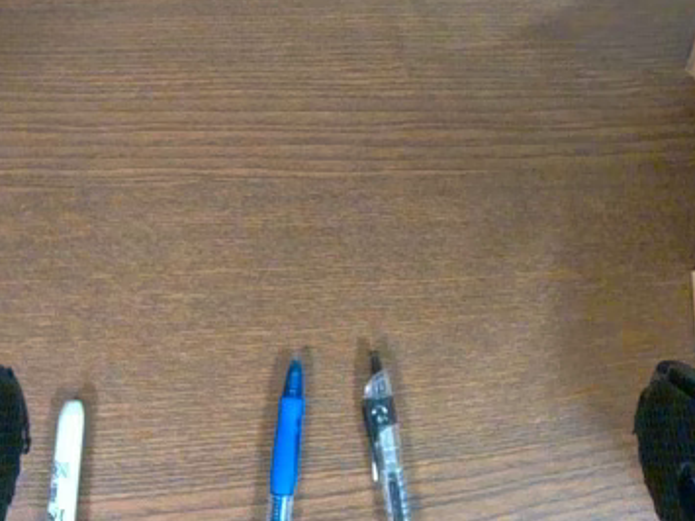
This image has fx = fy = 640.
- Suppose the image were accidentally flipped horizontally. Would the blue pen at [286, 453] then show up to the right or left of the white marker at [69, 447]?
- Left
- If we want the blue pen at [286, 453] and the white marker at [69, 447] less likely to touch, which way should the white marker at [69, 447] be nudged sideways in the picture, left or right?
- Left
